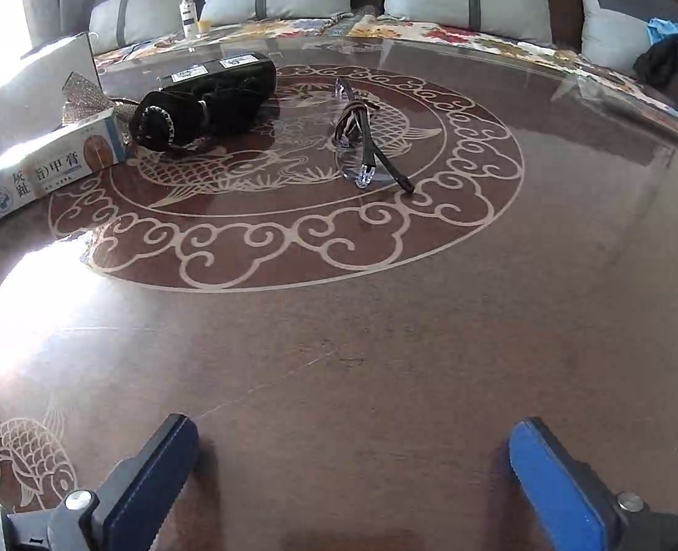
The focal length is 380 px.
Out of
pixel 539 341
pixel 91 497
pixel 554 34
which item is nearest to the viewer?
pixel 91 497

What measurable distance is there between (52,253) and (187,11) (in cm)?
114.1

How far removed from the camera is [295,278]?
0.159 metres

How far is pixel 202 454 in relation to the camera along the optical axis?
0.108 meters

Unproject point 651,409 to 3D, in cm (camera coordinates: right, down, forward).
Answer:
(12.8, 5.1, 10.8)

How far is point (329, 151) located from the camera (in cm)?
23.3

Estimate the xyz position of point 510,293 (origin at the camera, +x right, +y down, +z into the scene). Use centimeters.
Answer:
(7.3, 0.6, 15.1)

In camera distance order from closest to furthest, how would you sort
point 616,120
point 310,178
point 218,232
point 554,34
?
1. point 218,232
2. point 310,178
3. point 616,120
4. point 554,34

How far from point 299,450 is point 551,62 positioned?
1.094 meters

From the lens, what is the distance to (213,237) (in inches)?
7.05

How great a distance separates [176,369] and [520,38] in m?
1.318

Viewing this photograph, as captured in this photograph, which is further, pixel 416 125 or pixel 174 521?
pixel 416 125

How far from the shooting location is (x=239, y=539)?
89 millimetres

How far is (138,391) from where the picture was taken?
12.3 centimetres

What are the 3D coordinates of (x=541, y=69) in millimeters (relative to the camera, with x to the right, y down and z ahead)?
(293, -315, 443)

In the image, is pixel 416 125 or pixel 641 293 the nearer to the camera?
pixel 641 293

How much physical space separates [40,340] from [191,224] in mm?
99

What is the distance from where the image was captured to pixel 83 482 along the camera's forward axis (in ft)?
0.319

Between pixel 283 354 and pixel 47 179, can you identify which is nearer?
pixel 283 354

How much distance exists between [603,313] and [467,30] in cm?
117.1

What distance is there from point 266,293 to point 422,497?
0.098 m

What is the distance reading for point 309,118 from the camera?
0.272m

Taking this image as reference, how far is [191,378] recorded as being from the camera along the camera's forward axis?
12.7cm
